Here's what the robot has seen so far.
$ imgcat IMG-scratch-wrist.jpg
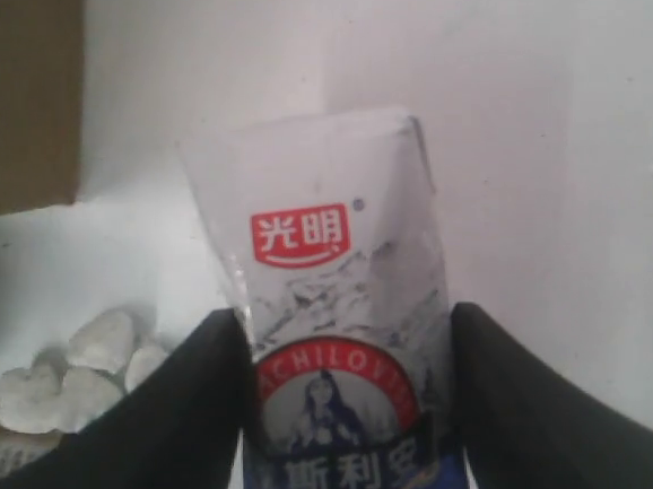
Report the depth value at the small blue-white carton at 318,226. ~0.095 metres
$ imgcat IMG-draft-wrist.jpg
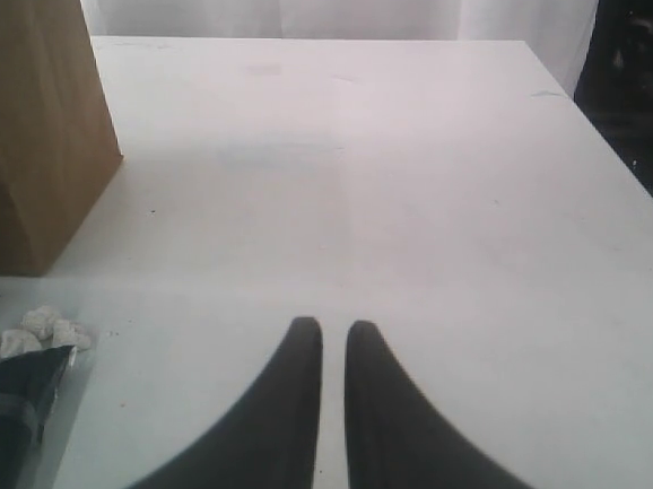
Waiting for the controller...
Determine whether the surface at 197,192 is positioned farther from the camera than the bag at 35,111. yes
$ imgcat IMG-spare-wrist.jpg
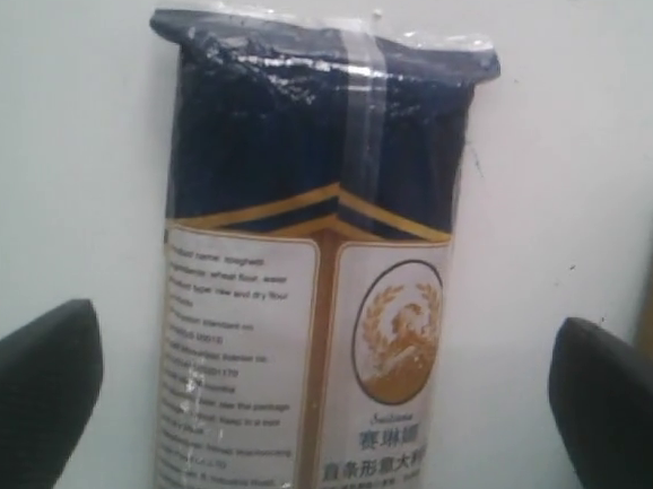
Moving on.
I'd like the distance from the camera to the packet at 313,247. ~0.145 metres
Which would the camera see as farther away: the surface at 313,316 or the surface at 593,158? the surface at 593,158
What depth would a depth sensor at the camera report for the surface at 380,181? ~0.143 metres
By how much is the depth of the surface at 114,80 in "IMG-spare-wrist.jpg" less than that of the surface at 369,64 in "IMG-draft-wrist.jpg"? 0.480 metres
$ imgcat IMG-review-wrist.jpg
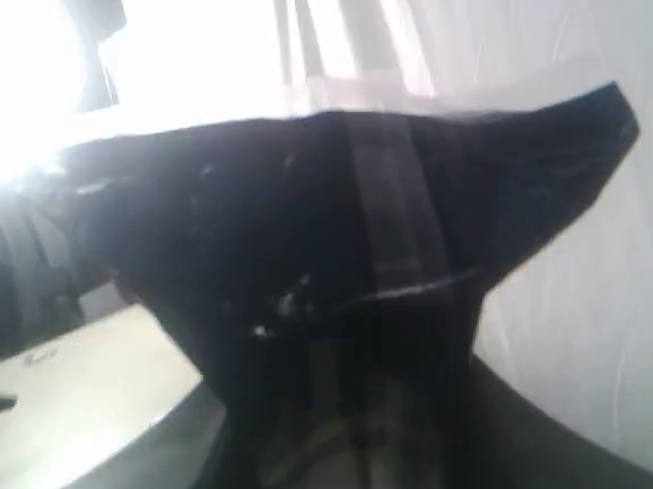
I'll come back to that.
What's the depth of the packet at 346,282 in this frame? ~0.091 metres
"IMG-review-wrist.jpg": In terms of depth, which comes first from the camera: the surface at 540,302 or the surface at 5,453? the surface at 540,302
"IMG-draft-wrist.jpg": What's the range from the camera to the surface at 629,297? ~0.349 metres
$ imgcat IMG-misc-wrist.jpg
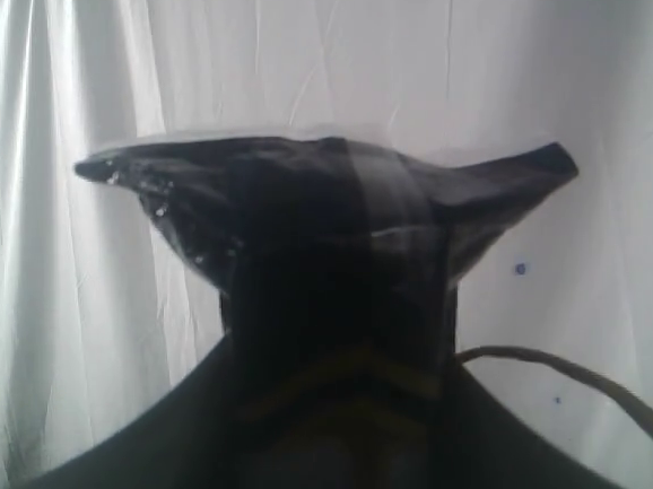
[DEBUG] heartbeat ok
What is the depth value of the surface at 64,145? ~0.710 metres
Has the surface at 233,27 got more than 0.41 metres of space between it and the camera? yes
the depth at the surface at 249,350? ~0.101 metres
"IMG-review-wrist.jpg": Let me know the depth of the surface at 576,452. ~0.073 metres
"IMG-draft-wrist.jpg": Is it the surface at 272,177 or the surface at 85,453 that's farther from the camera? the surface at 272,177
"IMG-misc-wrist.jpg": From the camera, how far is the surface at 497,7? ~0.447 metres
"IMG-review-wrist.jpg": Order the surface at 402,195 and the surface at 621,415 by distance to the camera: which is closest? the surface at 402,195
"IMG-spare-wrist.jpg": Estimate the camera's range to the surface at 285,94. ~0.136 metres
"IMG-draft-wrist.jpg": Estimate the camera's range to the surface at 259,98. ~0.569 metres
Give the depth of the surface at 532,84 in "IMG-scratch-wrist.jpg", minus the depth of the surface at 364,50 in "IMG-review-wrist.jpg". -0.689 metres
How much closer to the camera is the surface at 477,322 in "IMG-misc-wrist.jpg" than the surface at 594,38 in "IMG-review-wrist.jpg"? 0.093 metres
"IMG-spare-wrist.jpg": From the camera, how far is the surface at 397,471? ~0.168 metres
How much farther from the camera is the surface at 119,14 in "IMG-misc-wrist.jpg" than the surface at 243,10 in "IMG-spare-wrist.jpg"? 0.504 metres
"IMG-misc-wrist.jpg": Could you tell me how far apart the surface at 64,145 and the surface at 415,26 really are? ~0.473 metres
